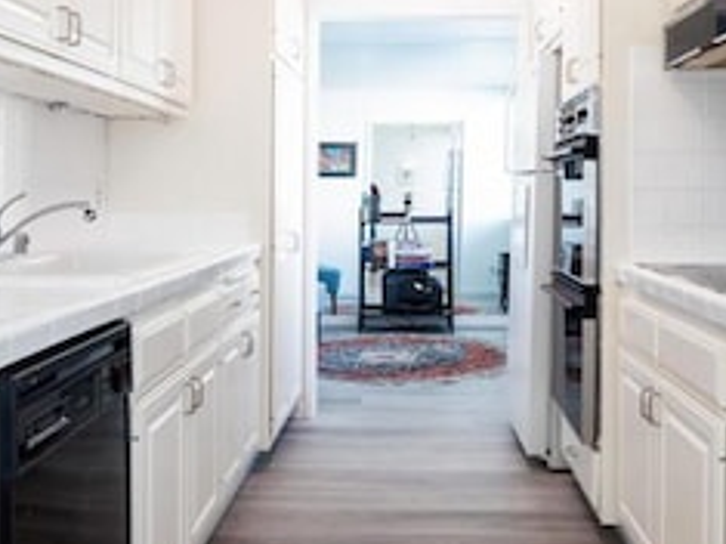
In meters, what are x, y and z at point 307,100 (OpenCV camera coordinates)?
(-0.27, -0.84, 4.39)

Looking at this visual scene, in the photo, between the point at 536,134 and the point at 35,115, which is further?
the point at 536,134

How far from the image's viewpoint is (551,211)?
3.54m

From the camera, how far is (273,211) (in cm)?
363

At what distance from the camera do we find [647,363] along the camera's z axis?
244 cm

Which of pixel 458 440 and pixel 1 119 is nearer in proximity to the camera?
pixel 1 119

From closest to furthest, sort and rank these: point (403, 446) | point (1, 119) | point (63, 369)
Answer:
point (63, 369), point (1, 119), point (403, 446)

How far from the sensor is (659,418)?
230 cm

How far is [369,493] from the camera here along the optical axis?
3.38m

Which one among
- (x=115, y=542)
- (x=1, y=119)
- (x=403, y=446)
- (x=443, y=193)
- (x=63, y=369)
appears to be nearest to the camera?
(x=63, y=369)

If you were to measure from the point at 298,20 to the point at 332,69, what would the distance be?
14.6 ft

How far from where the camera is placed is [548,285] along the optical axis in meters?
3.49

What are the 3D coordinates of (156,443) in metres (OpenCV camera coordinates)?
(-0.47, 0.38, 2.11)

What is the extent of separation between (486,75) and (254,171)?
5.49 metres

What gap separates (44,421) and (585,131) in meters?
1.97

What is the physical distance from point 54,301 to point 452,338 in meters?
5.56

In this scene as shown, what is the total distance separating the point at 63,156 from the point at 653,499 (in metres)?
2.13

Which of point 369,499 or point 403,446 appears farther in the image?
point 403,446

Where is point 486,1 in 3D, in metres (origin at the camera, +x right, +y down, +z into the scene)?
(0.62, -1.35, 4.47)

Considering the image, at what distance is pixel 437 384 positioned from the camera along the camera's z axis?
5272 millimetres

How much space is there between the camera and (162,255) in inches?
121

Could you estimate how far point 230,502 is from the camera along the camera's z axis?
3.16 metres

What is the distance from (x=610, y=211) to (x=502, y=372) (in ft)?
10.0
